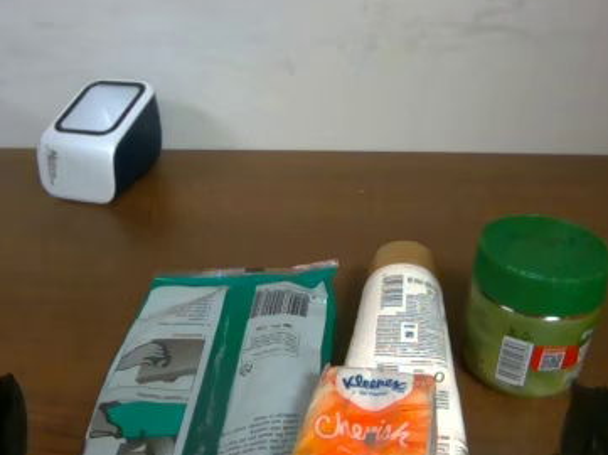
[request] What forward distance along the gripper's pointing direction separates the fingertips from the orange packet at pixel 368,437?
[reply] Still 9.5 cm.
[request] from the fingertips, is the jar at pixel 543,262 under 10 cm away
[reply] No
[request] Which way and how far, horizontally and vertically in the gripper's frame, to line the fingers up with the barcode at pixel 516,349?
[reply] It's 12.6 cm to the right and 11.4 cm down in the gripper's frame.
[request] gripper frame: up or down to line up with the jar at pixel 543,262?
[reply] For pointing at the jar at pixel 543,262, the required vertical shift in the gripper frame is down.
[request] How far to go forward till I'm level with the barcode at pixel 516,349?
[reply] About 16.3 cm.
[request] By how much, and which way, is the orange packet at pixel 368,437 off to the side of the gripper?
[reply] 3.7 cm to the right.
